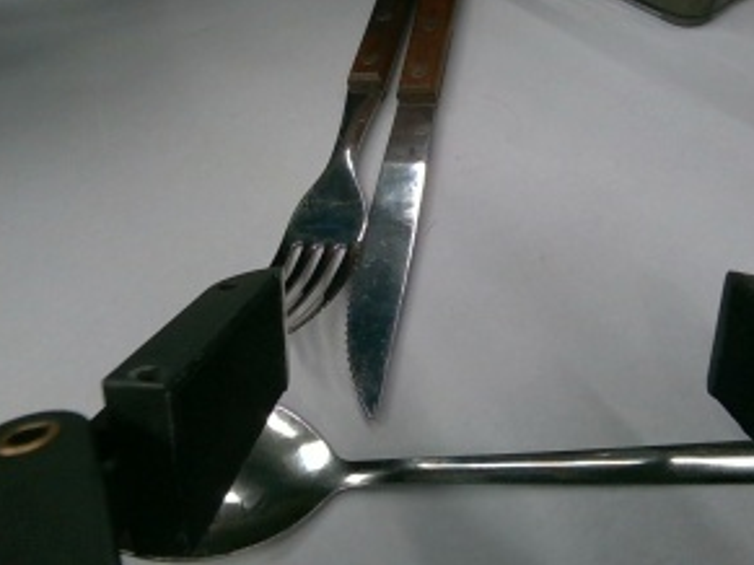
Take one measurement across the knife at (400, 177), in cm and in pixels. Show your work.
True span ≈ 1.4 cm
Opposite edges: (380, 174), (423, 182)
Span in pixels = √((423 - 380)² + (182 - 174)²) = 44 px
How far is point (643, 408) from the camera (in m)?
0.123
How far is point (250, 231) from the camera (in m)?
0.167
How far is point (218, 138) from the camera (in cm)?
19.5
